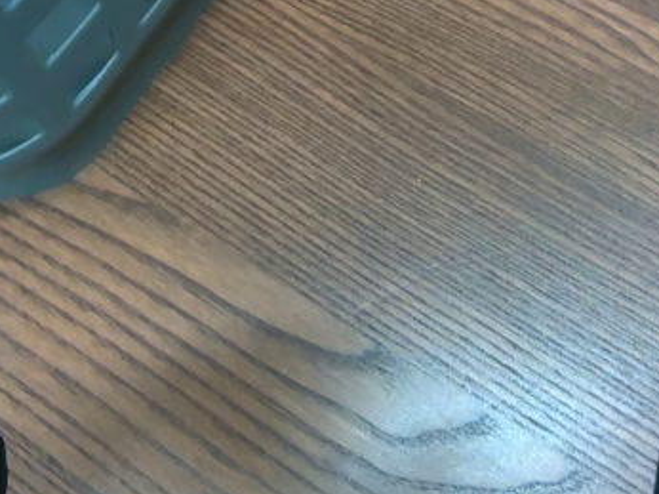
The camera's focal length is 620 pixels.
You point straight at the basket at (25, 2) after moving 5.9 centimeters left and 6.0 centimeters up.
